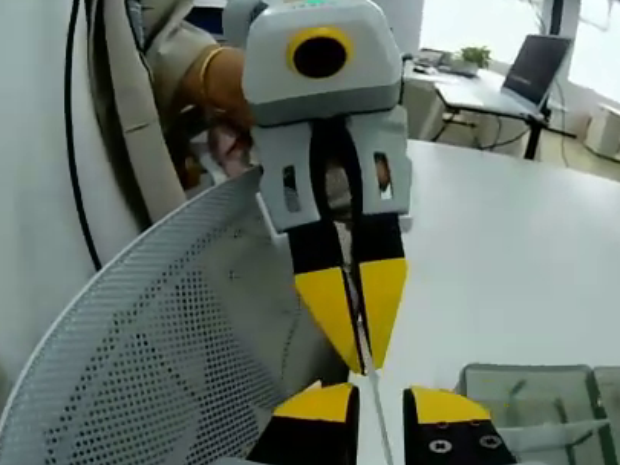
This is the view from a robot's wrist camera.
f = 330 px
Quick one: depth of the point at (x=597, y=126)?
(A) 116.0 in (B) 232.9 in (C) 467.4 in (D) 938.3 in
(A) 116.0 in
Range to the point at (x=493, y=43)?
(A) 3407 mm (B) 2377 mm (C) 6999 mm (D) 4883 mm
(A) 3407 mm
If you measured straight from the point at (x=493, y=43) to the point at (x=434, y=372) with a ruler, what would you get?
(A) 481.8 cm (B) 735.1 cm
(A) 481.8 cm
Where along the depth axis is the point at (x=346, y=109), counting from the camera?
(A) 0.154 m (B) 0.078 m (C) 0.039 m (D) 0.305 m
(A) 0.154 m
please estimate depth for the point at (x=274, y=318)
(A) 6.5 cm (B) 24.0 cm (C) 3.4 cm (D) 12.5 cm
(B) 24.0 cm
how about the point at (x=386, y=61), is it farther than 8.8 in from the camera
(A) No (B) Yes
(A) No
